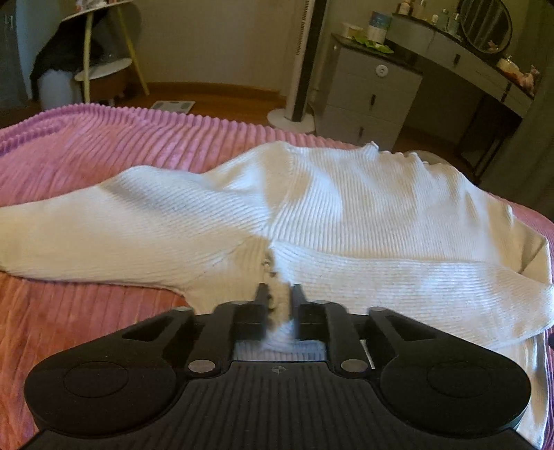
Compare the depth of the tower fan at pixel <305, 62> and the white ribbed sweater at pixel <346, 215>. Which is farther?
tower fan
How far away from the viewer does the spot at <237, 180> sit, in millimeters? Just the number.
225
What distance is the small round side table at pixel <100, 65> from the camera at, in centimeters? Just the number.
105.2
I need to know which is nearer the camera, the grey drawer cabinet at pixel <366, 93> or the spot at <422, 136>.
grey drawer cabinet at pixel <366, 93>
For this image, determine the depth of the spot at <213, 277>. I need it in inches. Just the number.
6.5
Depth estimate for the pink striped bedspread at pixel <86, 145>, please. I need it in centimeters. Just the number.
24.7
